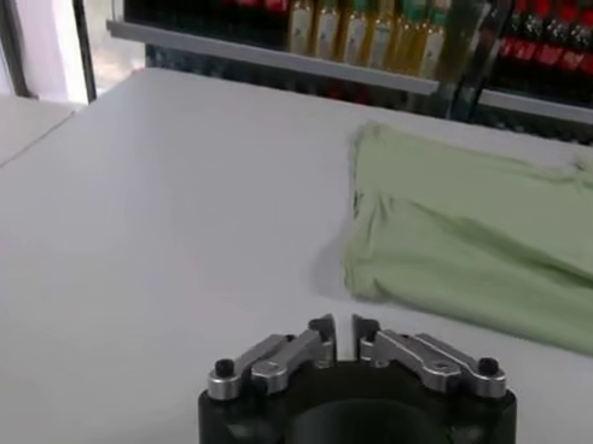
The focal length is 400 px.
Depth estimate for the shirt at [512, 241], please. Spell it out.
Thirty-four centimetres.
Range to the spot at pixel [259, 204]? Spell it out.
Thirty-seven centimetres.
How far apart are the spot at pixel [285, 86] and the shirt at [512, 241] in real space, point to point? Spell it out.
One hundred eight centimetres.
